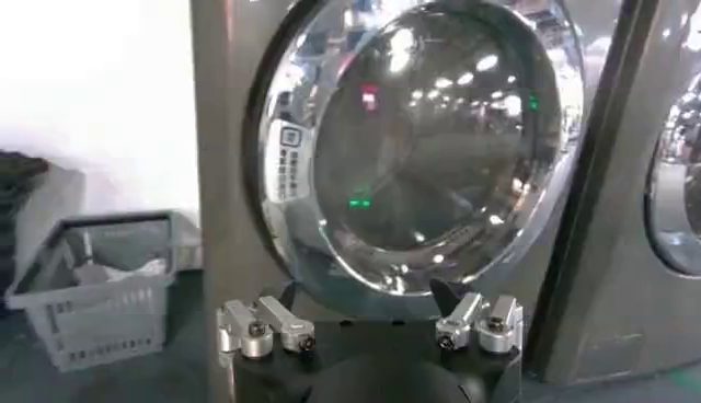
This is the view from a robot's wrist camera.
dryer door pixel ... <421, 142>
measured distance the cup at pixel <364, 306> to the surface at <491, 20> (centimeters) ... Not in this picture
